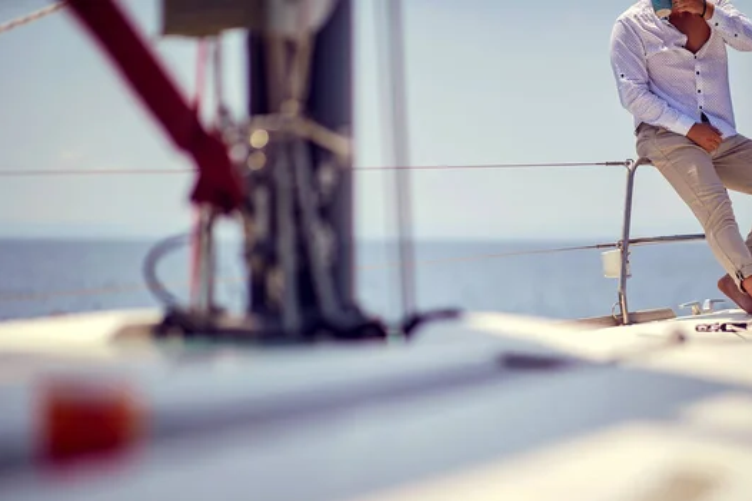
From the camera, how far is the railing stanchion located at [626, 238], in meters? 3.814 m
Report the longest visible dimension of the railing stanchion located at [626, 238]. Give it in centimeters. 62.1 cm
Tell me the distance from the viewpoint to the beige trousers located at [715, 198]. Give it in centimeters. 341.5 cm
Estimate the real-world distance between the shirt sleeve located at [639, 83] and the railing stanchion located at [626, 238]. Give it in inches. 23.5 in
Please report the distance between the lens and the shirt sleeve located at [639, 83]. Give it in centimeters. 353.3 cm
